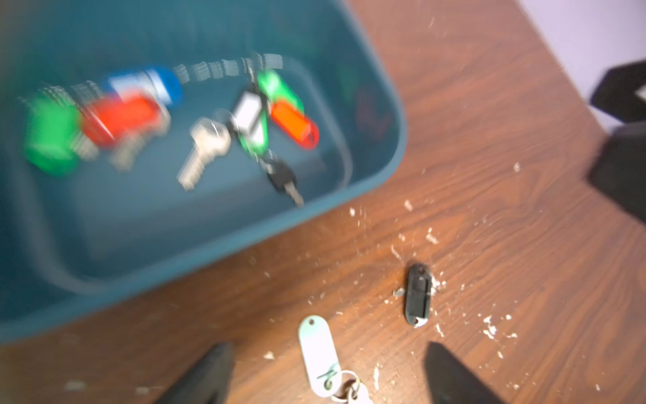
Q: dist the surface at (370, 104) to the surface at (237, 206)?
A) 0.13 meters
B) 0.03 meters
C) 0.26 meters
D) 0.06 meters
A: A) 0.13 meters
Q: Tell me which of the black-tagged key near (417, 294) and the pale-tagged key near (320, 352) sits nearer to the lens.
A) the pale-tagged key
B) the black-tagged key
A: A) the pale-tagged key
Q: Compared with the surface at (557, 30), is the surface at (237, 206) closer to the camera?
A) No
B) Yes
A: B) Yes
